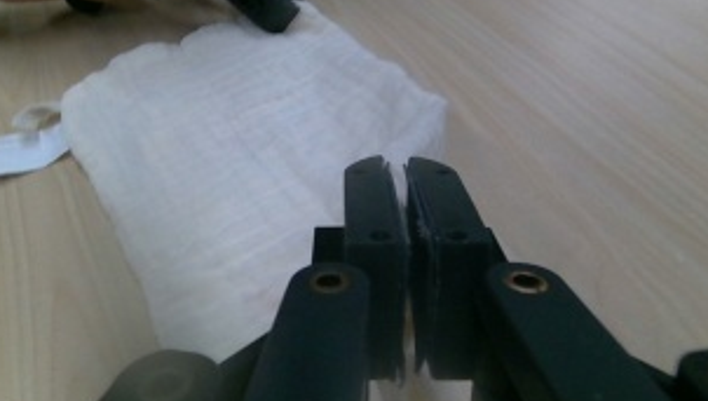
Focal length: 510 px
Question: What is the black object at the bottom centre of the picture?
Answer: It is a gripper with two jaws held close together.

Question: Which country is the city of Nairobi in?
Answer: Kenya

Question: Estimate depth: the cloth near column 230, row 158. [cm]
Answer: 24.1 cm.

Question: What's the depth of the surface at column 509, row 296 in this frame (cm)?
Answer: 6.5 cm.

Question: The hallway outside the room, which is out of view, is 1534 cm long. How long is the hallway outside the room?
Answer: The hallway is 1534 cm long.

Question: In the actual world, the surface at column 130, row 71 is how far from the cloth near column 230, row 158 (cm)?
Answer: 10.0 cm.

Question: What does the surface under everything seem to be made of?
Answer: It seems to be made of wood or a wood-look material with a light grain.

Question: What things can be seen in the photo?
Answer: A white cloth with a tag, a black gripper, a wood-grain surface and part of a dark object at the top edge are in view.

